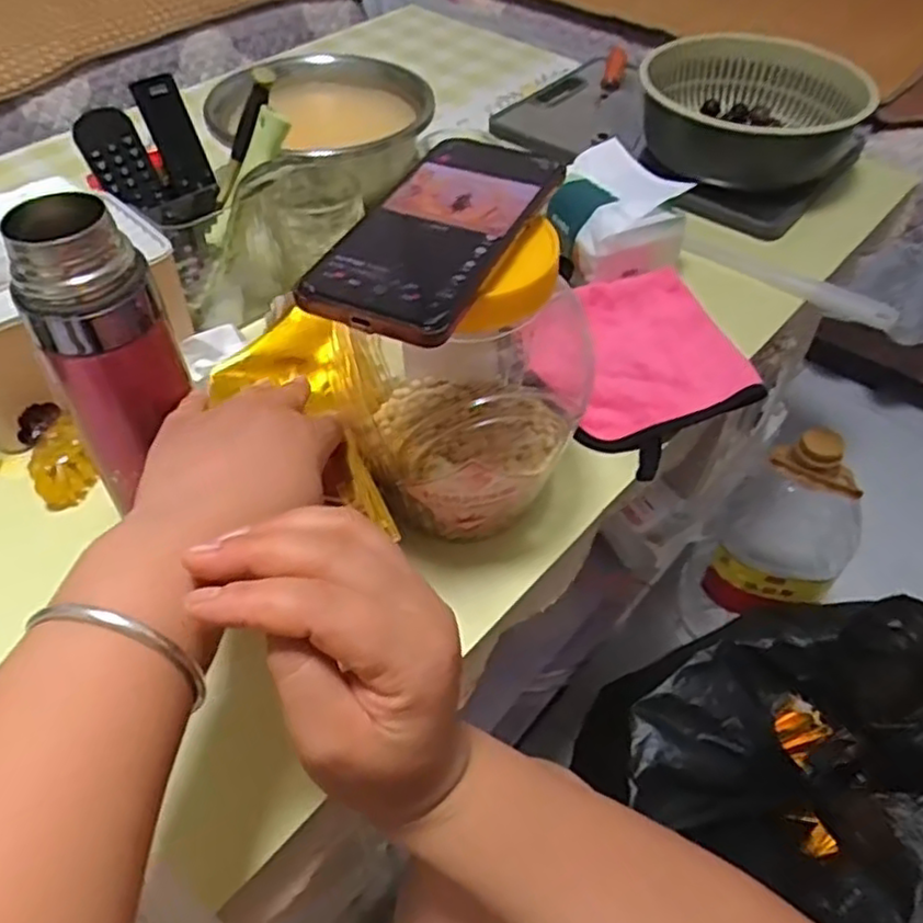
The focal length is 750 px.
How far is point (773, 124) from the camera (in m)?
0.714
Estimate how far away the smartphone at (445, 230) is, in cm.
36.4
